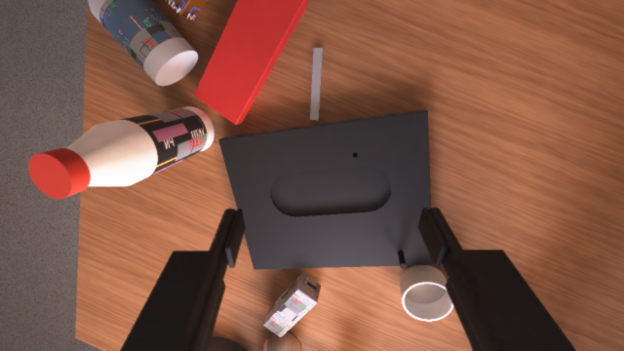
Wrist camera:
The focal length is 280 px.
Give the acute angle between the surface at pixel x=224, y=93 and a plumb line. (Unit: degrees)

90 degrees

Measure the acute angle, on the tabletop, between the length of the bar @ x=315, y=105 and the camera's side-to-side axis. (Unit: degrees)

87 degrees

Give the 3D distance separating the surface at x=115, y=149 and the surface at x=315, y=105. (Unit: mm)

173 mm

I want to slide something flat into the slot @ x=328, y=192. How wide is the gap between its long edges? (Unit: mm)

53 mm

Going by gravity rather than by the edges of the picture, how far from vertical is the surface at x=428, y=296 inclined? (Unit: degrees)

90 degrees

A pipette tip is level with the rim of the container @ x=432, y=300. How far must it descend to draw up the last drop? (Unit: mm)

23 mm

